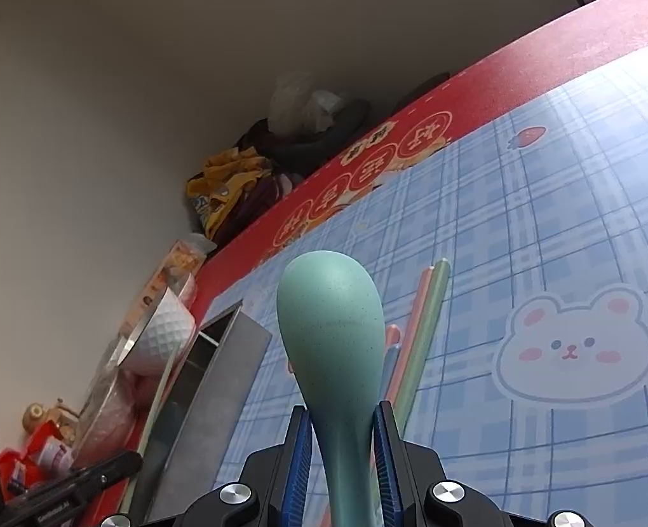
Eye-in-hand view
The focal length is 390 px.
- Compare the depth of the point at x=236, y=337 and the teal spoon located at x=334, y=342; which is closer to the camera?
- Should be the teal spoon located at x=334, y=342.
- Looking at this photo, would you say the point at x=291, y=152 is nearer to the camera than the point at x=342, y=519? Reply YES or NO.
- NO
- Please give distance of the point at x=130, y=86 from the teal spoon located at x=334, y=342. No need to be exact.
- Straight line: 55 inches.
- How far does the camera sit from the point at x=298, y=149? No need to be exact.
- About 41 inches from the camera.
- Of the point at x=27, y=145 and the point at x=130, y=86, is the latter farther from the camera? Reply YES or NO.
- YES
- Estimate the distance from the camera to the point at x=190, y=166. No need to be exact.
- 47 inches, roughly.
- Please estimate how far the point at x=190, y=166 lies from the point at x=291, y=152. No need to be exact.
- Somewhere around 15 inches.
